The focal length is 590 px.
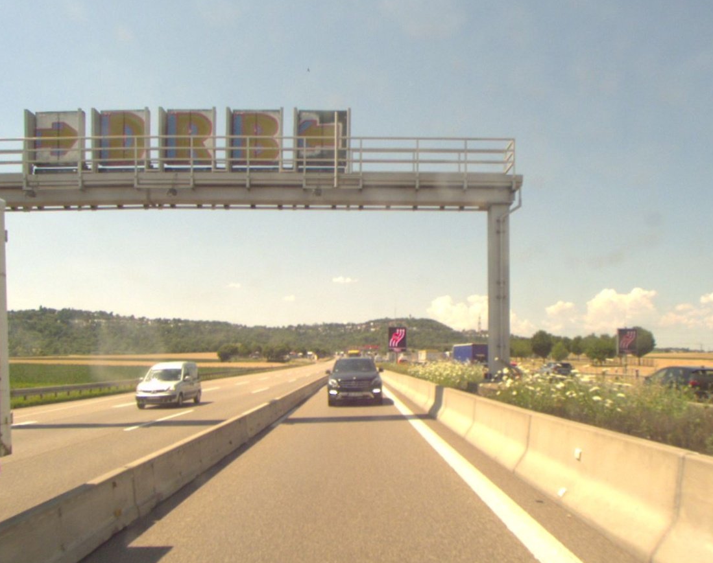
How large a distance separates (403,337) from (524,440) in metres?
48.3

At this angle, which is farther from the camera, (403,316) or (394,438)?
(403,316)

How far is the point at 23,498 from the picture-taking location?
7324mm

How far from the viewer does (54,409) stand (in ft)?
74.7

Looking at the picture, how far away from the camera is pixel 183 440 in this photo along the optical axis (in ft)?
42.3

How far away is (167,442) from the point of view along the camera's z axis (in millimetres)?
12572

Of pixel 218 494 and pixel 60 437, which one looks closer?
pixel 218 494

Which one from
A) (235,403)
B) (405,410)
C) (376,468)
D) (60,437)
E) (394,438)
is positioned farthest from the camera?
(235,403)

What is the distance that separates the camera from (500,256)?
1610 centimetres

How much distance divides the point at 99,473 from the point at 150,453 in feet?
6.84

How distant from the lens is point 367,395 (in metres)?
22.1

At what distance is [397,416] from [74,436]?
28.5 feet

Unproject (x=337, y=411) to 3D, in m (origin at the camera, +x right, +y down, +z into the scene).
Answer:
(-0.62, 4.30, 18.87)

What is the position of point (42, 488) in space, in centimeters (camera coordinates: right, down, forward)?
(-447, 294, 801)

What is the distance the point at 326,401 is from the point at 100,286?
692 inches

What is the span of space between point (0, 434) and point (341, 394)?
605 inches

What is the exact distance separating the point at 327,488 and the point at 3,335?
14.0 ft

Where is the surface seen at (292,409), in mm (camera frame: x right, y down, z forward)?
(-2160, 4381, 19573)

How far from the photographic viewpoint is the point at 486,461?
29.4 ft

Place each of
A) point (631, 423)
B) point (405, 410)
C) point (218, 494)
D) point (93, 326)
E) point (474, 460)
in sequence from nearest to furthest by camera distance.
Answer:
point (93, 326) → point (218, 494) → point (631, 423) → point (474, 460) → point (405, 410)

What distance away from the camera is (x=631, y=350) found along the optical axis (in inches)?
2185

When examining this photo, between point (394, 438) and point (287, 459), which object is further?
point (394, 438)

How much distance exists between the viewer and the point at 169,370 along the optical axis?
74.6 feet
